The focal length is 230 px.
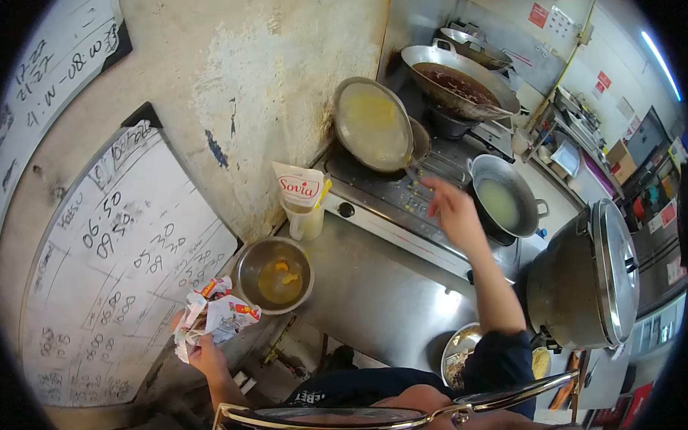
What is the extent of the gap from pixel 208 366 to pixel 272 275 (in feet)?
1.23

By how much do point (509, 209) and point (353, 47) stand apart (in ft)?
2.06

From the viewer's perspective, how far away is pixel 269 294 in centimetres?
57.8

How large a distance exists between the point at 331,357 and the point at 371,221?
37.09 inches

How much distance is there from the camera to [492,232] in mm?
585

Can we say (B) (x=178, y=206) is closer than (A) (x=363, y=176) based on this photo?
Yes

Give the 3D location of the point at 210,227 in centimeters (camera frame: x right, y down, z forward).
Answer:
(-24.0, 2.3, 36.9)

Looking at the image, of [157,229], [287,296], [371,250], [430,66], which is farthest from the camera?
[430,66]

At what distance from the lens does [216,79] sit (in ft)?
0.78

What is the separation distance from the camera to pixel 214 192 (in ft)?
1.16

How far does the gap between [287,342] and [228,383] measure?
37.71 inches

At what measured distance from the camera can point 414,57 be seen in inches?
31.81

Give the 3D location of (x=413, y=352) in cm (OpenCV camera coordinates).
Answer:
(19.8, 38.8, 55.3)

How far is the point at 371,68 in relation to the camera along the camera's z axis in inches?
25.75

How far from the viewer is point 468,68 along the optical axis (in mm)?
870

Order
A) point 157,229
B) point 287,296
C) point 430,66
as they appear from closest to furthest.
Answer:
point 157,229 < point 287,296 < point 430,66

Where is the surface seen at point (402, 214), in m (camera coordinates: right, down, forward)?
(0.155, -0.003, 0.602)

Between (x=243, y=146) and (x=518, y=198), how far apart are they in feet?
2.52

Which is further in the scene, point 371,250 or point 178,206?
point 371,250

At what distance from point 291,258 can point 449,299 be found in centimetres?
48.1

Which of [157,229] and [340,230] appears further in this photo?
[340,230]

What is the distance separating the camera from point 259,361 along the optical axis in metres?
1.05

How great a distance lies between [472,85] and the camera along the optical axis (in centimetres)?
82.2
